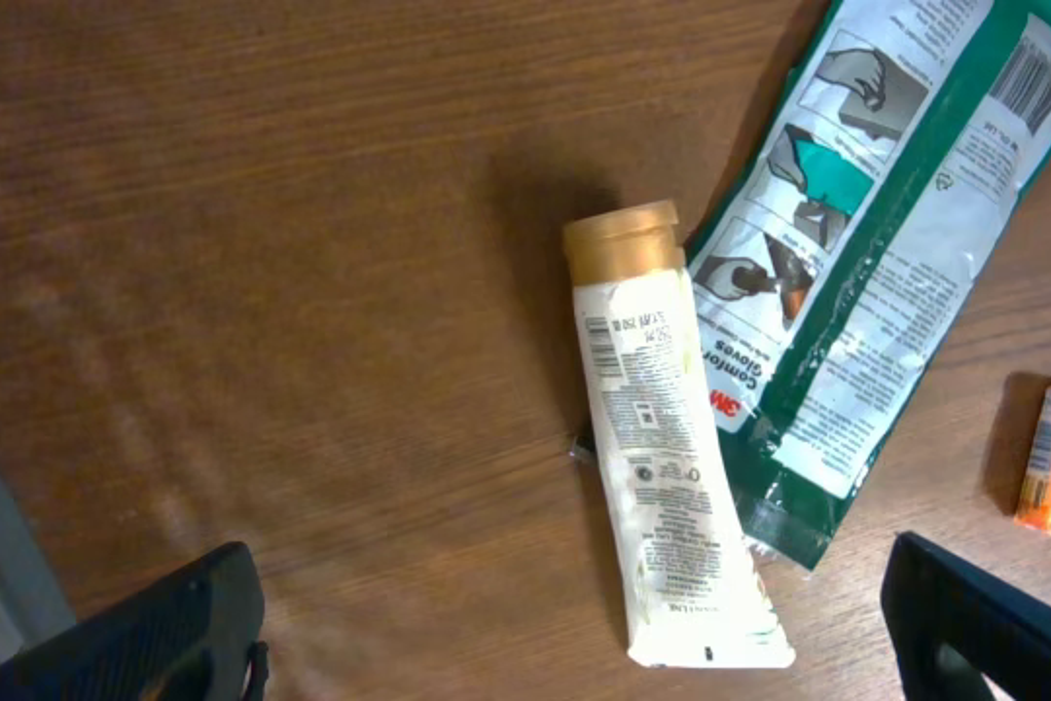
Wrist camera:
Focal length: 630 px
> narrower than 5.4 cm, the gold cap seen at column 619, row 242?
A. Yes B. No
A
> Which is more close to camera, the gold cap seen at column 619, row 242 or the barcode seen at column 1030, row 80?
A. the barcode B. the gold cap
B
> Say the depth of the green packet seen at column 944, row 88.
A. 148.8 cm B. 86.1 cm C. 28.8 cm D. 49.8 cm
C
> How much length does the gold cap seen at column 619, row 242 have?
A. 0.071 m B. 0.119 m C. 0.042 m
C
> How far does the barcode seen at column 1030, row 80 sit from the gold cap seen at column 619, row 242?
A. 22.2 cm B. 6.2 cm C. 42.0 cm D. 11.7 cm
A
